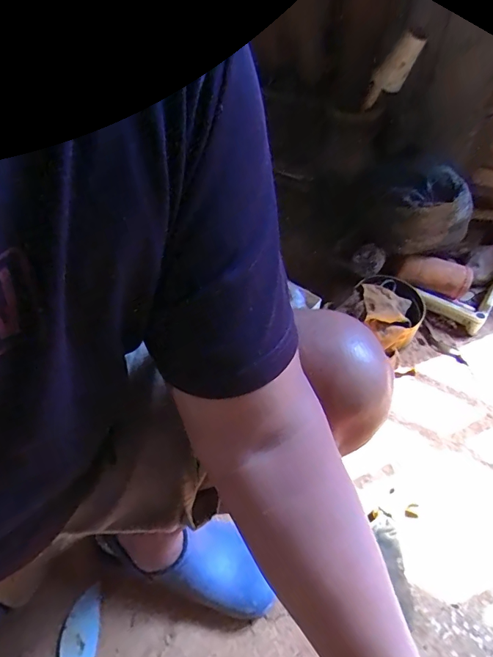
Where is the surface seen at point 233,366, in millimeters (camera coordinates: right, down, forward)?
(-8, 23, 260)

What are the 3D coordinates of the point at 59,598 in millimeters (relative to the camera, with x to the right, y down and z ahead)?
(-270, 391, 620)

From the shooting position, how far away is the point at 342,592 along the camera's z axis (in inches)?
11.19

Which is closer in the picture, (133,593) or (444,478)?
(133,593)

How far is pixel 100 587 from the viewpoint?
0.628 m

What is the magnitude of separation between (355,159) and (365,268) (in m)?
0.255

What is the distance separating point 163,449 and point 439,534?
53.9 cm

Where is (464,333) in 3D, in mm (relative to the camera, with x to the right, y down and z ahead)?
(485, 11, 954)

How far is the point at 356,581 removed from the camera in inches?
11.29

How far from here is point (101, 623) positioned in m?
0.602

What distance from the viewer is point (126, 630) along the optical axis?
0.599 m

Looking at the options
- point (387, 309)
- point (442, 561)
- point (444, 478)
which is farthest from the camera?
point (387, 309)

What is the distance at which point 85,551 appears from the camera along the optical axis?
65.4cm

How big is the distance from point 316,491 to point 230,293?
15.7 centimetres

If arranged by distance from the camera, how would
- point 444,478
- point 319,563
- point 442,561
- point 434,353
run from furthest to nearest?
point 434,353 > point 444,478 > point 442,561 > point 319,563

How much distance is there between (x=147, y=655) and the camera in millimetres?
581

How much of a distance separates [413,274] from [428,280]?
0.036 m

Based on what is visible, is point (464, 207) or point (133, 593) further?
point (464, 207)

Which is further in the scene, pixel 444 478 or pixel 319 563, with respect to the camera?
pixel 444 478

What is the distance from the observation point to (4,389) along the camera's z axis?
210 mm

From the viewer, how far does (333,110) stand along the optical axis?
0.994 metres

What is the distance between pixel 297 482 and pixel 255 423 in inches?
2.18

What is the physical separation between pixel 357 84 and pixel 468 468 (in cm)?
81.7
